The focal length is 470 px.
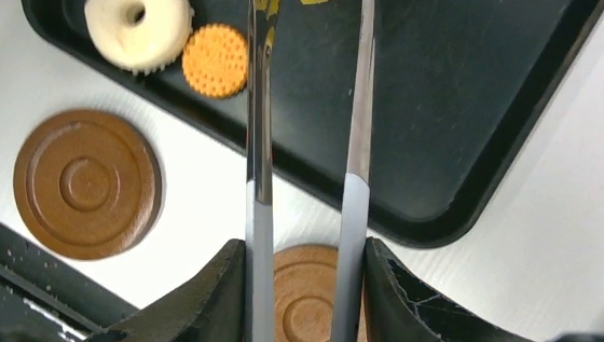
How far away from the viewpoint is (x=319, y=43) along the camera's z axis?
1.057 feet

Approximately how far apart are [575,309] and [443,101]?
0.536 feet

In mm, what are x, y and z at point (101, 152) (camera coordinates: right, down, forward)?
(-143, -13, 335)

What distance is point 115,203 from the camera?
0.34 m

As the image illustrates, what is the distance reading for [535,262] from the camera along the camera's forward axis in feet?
1.00

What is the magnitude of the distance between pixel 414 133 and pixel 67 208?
0.25 meters

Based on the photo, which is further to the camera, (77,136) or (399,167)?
(77,136)

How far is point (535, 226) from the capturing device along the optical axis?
0.998 feet

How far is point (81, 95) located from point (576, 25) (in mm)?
337

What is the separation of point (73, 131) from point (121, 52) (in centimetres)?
7.3

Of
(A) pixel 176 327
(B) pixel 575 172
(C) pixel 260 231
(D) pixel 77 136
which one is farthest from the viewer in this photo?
(D) pixel 77 136

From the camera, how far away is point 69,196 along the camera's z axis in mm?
342

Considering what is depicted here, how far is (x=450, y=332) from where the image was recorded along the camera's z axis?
7.4 centimetres

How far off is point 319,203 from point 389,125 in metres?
0.07

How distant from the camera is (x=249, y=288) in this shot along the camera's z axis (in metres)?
0.13

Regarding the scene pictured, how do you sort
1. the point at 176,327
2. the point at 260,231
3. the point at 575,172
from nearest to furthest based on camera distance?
the point at 176,327 < the point at 260,231 < the point at 575,172

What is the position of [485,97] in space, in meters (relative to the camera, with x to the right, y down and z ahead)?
(0.122, -0.048, 0.308)

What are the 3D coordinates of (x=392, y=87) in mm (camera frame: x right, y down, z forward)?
(61, -55, 316)

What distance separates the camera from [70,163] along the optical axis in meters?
0.34

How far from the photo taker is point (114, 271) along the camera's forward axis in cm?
34.3

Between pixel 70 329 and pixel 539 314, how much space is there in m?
0.34

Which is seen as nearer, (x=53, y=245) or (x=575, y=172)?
(x=575, y=172)
